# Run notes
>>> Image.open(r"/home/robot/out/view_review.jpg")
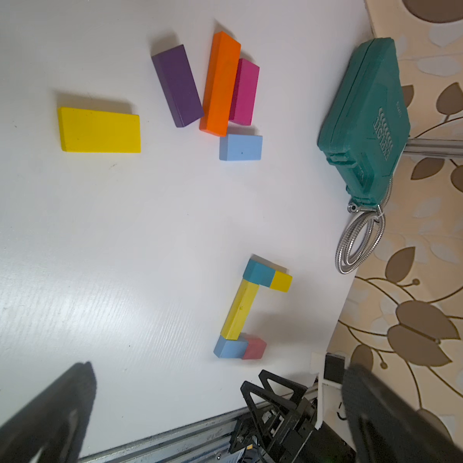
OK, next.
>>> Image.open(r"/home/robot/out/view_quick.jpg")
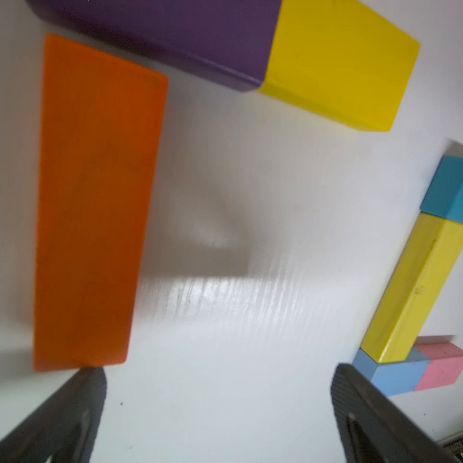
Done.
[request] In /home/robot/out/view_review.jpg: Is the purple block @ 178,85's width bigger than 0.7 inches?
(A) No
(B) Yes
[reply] B
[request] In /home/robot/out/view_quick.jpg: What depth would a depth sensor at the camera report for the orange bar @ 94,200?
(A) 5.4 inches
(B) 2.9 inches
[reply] B
